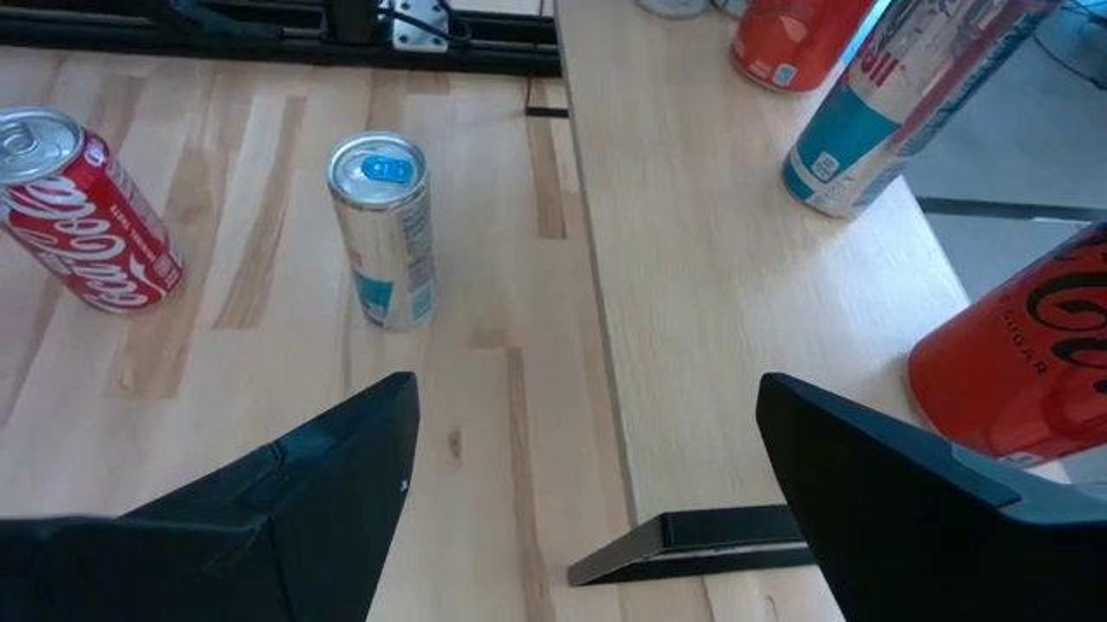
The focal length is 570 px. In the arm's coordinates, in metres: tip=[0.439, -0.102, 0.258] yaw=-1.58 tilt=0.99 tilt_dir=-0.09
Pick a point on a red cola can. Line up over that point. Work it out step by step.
Red cola can: at (793, 35)
Spot straight below the gripper: (513, 602)
Error right in the image ≈ 0.135 m
Error up in the image ≈ 0.265 m
Image right, in the arm's axes = (cos(yaw), sin(yaw)) = (cos(-1.58), sin(-1.58)) = (-0.009, -1.000)
Image up, in the arm's axes = (-sin(yaw), cos(yaw)) = (1.000, -0.009)
Move = error right × image right + error up × image up = 0.135 × (-0.009, -1.000) + 0.265 × (1.000, -0.009) = (0.264, -0.137) m
Target = tip + move = (0.439, -0.102) + (0.264, -0.137) = (0.703, -0.239) m
Length of the move = √(0.264² + (-0.137)²) = 0.297 m
Lined up before moving (within 0.02 m)? 0.297 ≥ 0.02, so no
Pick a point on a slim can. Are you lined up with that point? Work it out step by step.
Slim can: at (377, 178)
Spot straight below the gripper: (513, 602)
Error right in the image ≈ -0.089 m
Error up in the image ≈ 0.174 m
Image right, in the arm's axes = (cos(yaw), sin(yaw)) = (cos(-1.58), sin(-1.58)) = (-0.009, -1.000)
Image up, in the arm's axes = (-sin(yaw), cos(yaw)) = (1.000, -0.009)
Move = error right × image right + error up × image up = -0.089 × (-0.009, -1.000) + 0.174 × (1.000, -0.009) = (0.175, 0.087) m
Target = tip + move = (0.439, -0.102) + (0.175, 0.087) = (0.614, -0.015) m
Length of the move = √(0.175² + 0.087²) = 0.195 m
Lined up (within 0.02 m)? 0.195 ≥ 0.02, so no
